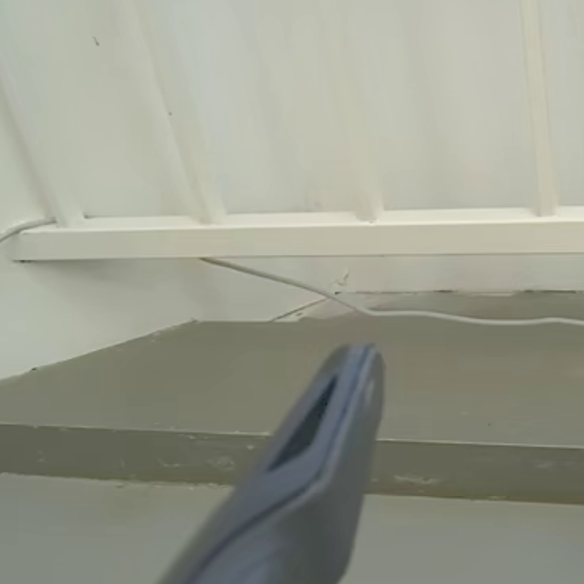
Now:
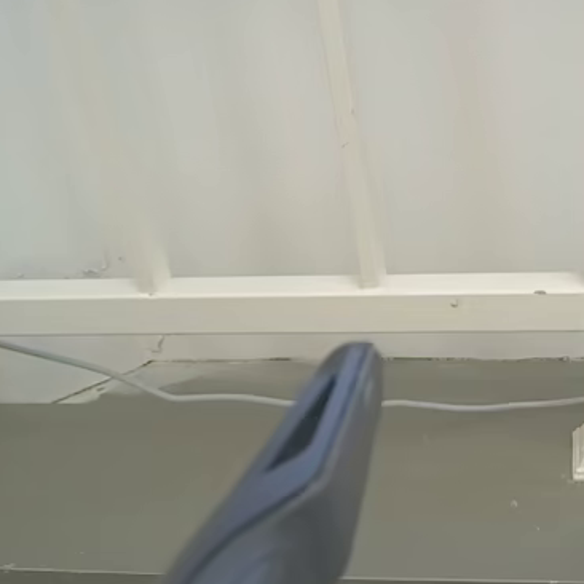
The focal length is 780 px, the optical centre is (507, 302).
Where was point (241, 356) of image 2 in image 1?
[414, 288]
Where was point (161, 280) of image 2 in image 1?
[378, 211]
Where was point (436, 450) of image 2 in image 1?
out of view
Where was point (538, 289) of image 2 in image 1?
out of view
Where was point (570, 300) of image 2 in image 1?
out of view
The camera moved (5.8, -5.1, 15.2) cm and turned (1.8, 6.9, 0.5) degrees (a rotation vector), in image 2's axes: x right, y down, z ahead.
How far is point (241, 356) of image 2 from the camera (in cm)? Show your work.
Same point in image 1: (414, 288)
Lens distortion: small
Corrected for the turn = (414, 288) rotated by (-1.8, -6.9, -0.5) degrees = (317, 314)
Shift in x = 317 - 241 = 76 px
Pixels from centre = 317 - 507 = -190 px
Depth = (focal length * move right - pixels from centre * move ahead) / shift = (780 * 5.8 - (-190) * 15.2) / 76 = (4524 - (-2888)) / 76 = 7412 / 76 = 97.5 cm
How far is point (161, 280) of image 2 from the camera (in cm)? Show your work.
Same point in image 1: (378, 211)
Lens distortion: small
Corrected for the turn = (378, 211) rotated by (-1.8, -6.9, -0.5) degrees = (279, 235)
Shift in x = 279 - 161 = 118 px
Pixels from centre = 279 - 507 = -228 px
Depth = (focal length * move right - pixels from centre * move ahead) / shift = (780 * 5.8 - (-228) * 15.2) / 118 = (4524 - (-3465.6)) / 118 = 7989.6 / 118 = 67.7 cm
